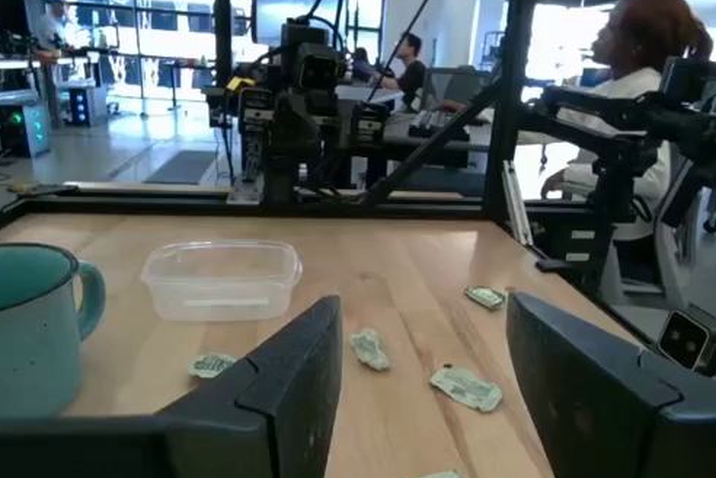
Sideways distance, fingertips to the teal mug?
Answer: 22.9 cm to the left
Project the fingertip-to-teal mug vector onto the approach axis: how long is it?
Answer: 13.5 cm
